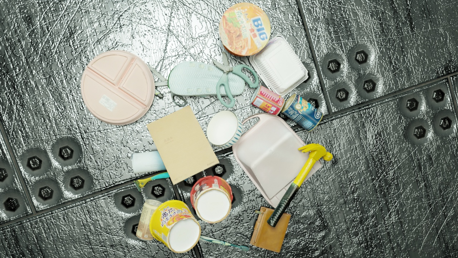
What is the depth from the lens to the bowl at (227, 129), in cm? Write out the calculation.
Opposite edges: (225, 110), (225, 148)
Real size across the line of sight ≈ 11.7 cm
Size in pixels = 148 − 110 = 38 px
Focal length ≈ 330 px
Distance from the camera = focal length × real size / size in pixels = 330 × 11.7 / 38 = 101.6 cm
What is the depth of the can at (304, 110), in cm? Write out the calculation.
Opposite edges: (286, 101), (318, 124)
Real size across the line of sight ≈ 12.7 cm
Size in pixels = √((318 − 286)² + (124 − 101)²) = 39 px
Distance from the camera = focal length × real size / size in pixels = 330 × 12.7 / 39 = 107.5 cm
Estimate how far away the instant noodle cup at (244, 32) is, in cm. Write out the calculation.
Opposite edges: (244, 2), (244, 56)
Real size across the line of sight ≈ 16.1 cm
Size in pixels = 56 − 2 = 54 px
Distance from the camera = focal length × real size / size in pixels = 330 × 16.1 / 54 = 98.4 cm
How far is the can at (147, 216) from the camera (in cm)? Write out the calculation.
Opposite edges: (152, 199), (143, 240)
Real size across the line of sight ≈ 13.2 cm
Size in pixels = √((152 − 143)² + (240 − 199)²) = 42 px
Distance from the camera = focal length × real size / size in pixels = 330 × 13.2 / 42 = 103.7 cm
